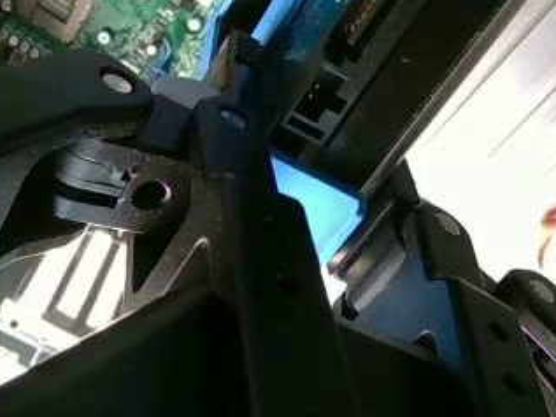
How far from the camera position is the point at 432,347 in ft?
0.34

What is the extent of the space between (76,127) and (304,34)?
0.06m

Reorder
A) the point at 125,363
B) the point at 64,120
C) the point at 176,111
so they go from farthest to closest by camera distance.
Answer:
the point at 176,111, the point at 64,120, the point at 125,363

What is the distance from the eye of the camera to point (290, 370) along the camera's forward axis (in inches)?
2.89

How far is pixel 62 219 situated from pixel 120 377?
0.04 meters

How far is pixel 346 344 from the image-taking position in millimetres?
91

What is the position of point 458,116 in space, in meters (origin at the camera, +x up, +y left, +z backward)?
(0.061, -0.119, -0.458)

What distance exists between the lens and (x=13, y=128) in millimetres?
87

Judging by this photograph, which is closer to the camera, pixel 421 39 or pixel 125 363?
pixel 125 363

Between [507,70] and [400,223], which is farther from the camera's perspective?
[507,70]

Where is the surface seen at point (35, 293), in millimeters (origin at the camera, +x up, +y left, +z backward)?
(-52, 150, -429)

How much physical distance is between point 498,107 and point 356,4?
35.5 cm

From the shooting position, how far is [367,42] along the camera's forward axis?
0.409 ft

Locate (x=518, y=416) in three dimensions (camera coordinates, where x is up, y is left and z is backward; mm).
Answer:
(-24, -28, -84)

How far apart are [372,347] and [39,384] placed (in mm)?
44

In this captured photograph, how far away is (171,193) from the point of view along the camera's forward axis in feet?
0.37

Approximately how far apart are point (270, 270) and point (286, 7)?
0.08m

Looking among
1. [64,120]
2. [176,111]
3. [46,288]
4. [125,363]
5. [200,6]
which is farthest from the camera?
[46,288]

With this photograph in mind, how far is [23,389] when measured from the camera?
0.213 feet

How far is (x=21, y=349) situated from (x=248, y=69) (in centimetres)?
30.3

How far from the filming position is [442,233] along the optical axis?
0.413ft

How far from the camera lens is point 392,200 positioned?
136 millimetres

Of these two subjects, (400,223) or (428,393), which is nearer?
(428,393)
